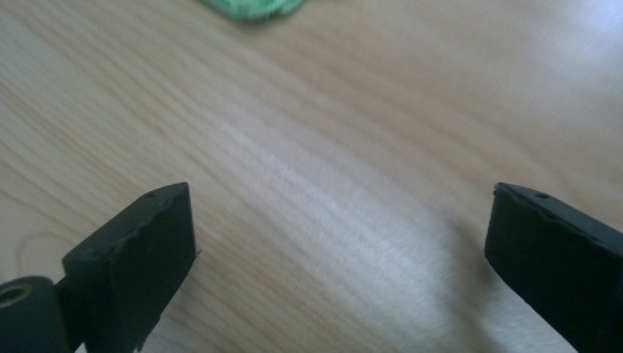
[request] Give me the direct distance from the surface at (465, 63) to the surface at (581, 299). Measure in meters. A rough figure will do. Return JSON.
[reply] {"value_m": 0.10}
[request] What is the depth value of the surface at (581, 299) (meters)? A rough figure will do. Return JSON.
[reply] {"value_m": 0.06}
[request] How far from the surface at (219, 93) is the surface at (303, 283) (meters)? A rough figure will do. Return JSON.
[reply] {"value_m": 0.08}
[request] Is the separation between the surface at (219, 93) and the camera under 0.3 m? Return JSON.
[reply] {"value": true}
